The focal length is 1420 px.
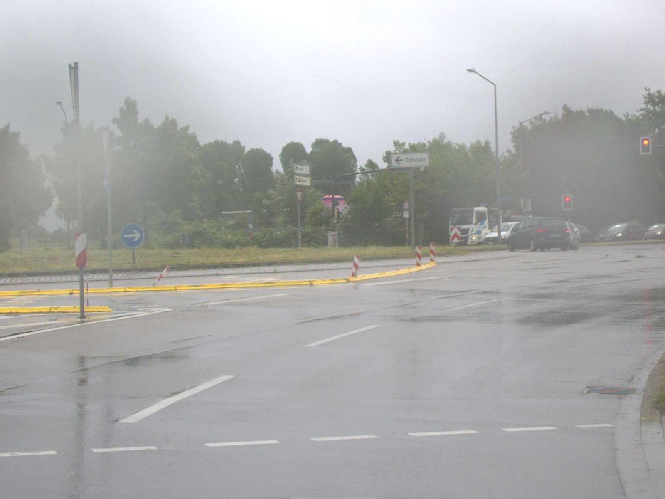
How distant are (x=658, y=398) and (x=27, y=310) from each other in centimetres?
1277

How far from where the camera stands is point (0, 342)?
1698 cm

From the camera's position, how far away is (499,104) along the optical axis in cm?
4514

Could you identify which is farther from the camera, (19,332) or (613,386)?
(19,332)

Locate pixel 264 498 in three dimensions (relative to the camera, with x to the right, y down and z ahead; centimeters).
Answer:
(-36, 133, 768)

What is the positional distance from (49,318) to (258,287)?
7778mm

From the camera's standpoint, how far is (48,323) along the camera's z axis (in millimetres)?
19812

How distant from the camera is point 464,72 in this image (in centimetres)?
4506

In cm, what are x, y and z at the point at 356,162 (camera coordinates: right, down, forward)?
(76, -277, 4566)

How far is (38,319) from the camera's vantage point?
68.0ft

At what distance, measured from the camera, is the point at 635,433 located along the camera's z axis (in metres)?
10.2

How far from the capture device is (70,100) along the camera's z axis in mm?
20779

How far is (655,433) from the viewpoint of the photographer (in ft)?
33.4

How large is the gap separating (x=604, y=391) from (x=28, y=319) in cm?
1072

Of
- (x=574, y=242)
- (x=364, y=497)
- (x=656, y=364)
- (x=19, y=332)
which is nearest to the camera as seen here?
(x=364, y=497)

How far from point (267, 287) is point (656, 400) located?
16.9 meters

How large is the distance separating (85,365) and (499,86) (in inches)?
1043

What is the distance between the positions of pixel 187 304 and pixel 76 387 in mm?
2940

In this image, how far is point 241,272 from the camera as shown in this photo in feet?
109

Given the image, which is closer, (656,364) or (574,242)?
(656,364)

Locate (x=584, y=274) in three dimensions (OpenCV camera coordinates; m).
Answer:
(5.58, 0.55, 31.56)

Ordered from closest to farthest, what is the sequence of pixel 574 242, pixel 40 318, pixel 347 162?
pixel 40 318 → pixel 347 162 → pixel 574 242

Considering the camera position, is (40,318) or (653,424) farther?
(40,318)
